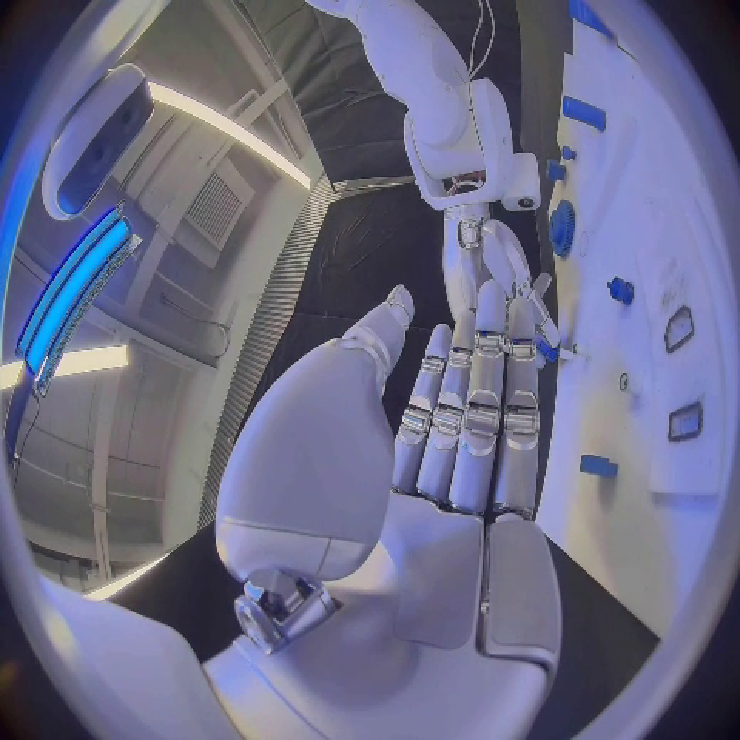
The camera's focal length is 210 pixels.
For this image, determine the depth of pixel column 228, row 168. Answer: 1.25 m.
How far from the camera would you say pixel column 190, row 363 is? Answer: 1.34 m.
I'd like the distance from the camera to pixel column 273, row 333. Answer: 1.25 m.
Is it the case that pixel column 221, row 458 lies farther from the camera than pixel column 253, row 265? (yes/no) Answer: No.
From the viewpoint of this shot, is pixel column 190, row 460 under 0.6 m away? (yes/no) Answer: No.
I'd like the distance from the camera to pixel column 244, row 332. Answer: 1.40 m.
